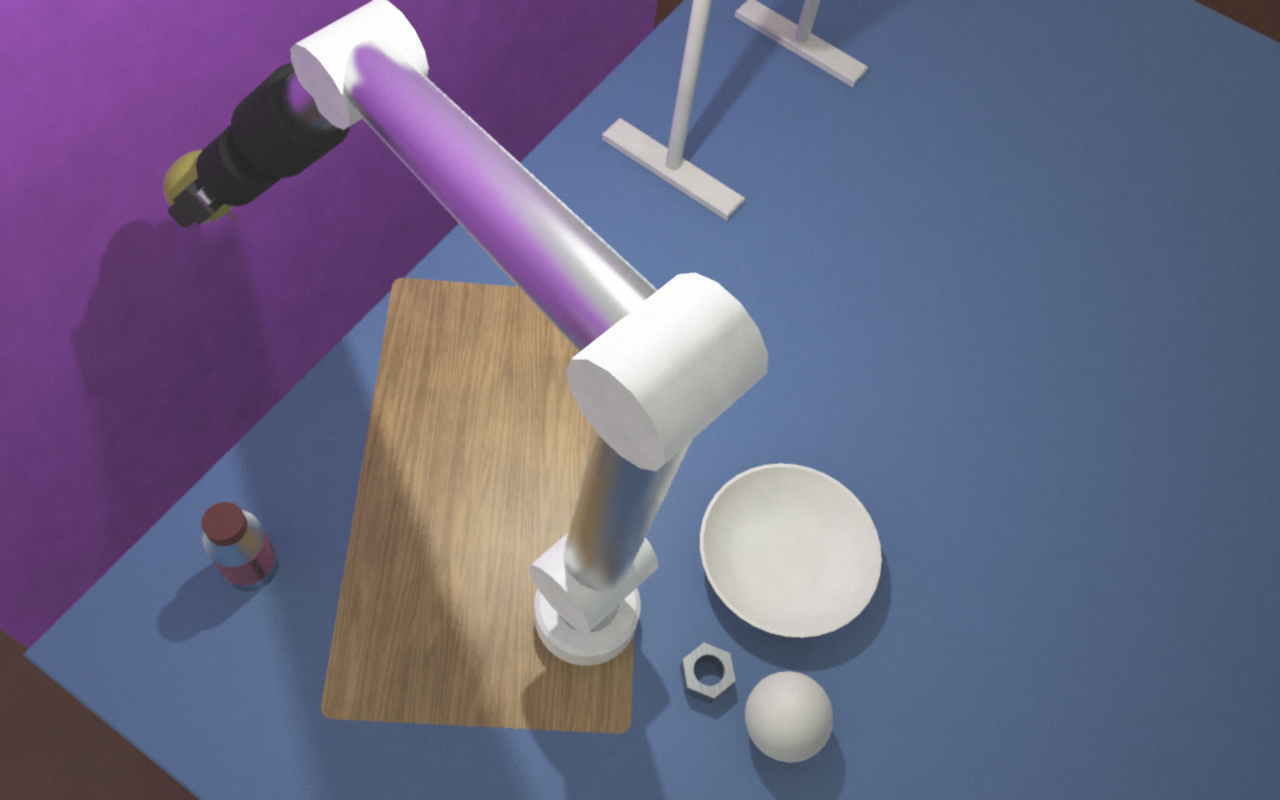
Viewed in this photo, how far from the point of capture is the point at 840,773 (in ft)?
2.79

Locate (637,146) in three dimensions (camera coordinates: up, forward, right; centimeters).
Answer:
(26.0, 111.9, -0.3)

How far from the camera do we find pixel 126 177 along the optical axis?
1.03m

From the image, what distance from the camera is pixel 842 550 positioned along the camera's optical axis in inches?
36.54

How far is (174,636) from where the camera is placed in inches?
33.53

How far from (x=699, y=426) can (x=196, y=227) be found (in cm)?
85.0

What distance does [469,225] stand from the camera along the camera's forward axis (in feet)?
1.99

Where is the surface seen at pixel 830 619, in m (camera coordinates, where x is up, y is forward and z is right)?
(-0.178, 0.884, 0.154)

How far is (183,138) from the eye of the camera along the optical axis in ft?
3.48

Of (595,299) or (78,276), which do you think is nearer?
(595,299)

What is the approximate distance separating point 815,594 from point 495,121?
3.161ft

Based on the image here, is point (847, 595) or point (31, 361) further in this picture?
point (31, 361)

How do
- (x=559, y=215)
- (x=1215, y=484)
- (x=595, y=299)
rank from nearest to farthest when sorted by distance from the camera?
(x=595, y=299), (x=559, y=215), (x=1215, y=484)

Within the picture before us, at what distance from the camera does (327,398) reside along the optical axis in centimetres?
96.2

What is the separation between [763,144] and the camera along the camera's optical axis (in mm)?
1152

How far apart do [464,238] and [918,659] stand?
0.57 m

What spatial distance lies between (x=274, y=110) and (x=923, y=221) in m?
0.65
